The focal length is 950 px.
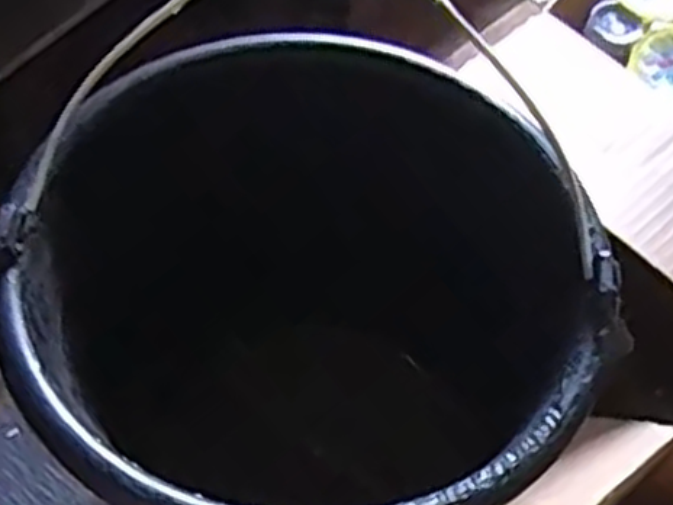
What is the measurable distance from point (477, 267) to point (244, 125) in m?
0.188

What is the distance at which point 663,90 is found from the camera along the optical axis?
62.9 centimetres

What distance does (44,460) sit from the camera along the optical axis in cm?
61.7

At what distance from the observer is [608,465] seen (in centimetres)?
49.8

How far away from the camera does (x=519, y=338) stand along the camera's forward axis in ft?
2.087

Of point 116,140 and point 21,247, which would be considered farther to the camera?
point 116,140

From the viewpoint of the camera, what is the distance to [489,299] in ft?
2.042

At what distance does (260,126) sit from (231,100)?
0.072ft

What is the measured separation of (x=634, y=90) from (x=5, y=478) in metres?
0.477

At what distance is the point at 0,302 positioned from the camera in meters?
0.418

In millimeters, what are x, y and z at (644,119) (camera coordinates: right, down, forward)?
(196, -83, 607)

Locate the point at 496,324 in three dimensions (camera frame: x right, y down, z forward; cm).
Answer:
(10.8, 4.8, 63.1)

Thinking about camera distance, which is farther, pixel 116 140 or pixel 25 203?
pixel 116 140

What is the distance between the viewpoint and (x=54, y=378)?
0.428 m

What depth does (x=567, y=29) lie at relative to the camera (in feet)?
2.115

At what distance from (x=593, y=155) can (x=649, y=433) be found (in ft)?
0.563

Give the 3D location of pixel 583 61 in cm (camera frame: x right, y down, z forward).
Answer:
(16.1, -12.3, 62.8)

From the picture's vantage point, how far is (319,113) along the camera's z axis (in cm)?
52.4

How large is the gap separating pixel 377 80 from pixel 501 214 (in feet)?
0.423
